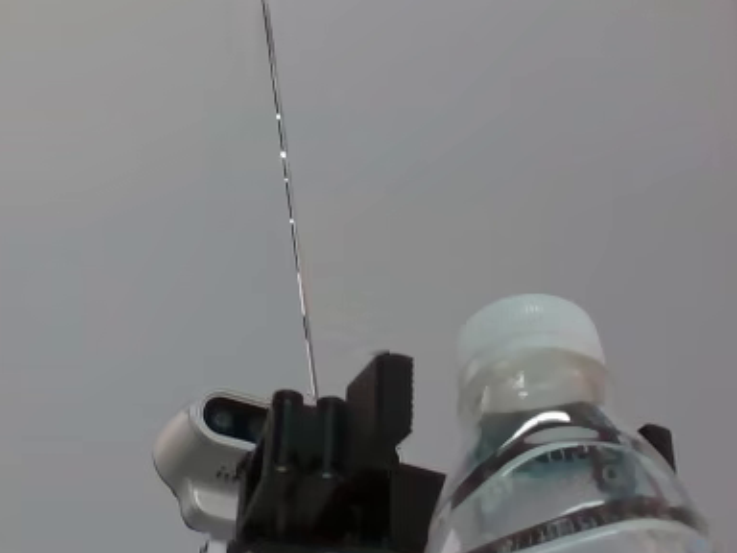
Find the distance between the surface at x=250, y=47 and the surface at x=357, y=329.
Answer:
8.5 in
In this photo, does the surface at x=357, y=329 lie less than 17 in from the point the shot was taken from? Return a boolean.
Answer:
false
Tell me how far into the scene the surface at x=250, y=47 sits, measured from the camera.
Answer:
33.0 in
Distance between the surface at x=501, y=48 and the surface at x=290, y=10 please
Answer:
6.2 in
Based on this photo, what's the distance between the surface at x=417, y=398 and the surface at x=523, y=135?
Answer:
8.3 in
